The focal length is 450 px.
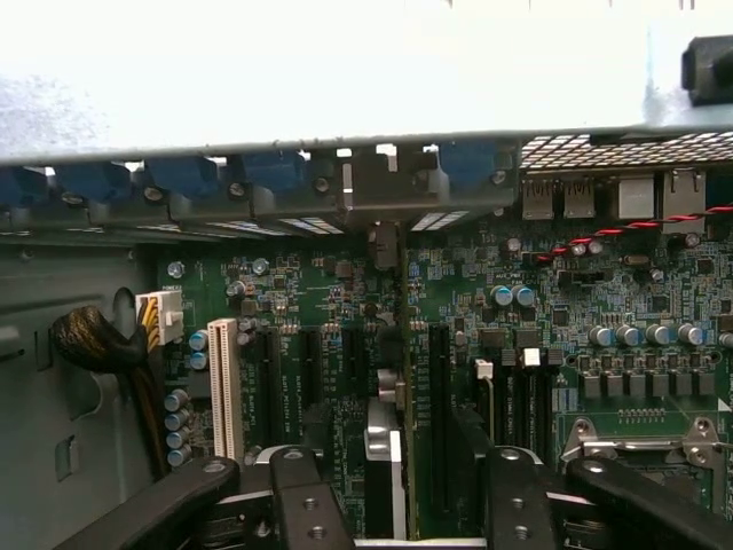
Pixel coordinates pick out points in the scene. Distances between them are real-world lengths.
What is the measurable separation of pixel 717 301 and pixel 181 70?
243 millimetres

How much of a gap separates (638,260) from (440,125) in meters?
0.184

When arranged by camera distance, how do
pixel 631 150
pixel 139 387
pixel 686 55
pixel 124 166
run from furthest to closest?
pixel 139 387
pixel 631 150
pixel 124 166
pixel 686 55

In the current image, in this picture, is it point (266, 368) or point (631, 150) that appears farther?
point (266, 368)

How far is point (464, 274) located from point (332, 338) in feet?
0.230

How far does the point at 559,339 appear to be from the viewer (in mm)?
213

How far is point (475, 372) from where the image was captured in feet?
0.663

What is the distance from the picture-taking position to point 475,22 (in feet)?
0.205

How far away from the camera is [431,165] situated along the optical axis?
104mm

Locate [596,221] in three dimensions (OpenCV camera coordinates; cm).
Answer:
(10.4, -2.6, 20.1)

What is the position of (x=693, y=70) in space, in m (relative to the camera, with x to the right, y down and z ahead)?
(0.046, -0.029, 0.062)

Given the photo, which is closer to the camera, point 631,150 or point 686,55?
point 686,55

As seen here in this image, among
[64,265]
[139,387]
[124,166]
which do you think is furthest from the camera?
[139,387]

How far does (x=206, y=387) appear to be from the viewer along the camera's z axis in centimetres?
21.7

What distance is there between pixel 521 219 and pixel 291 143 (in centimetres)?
16.6

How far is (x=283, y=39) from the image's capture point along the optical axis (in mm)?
64

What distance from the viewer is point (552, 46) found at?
0.062 metres

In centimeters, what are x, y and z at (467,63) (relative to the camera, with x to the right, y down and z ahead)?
(1.4, -3.1, 6.3)

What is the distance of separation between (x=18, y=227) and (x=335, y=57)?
9.8 centimetres

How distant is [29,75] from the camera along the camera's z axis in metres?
0.066

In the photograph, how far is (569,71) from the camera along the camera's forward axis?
62mm
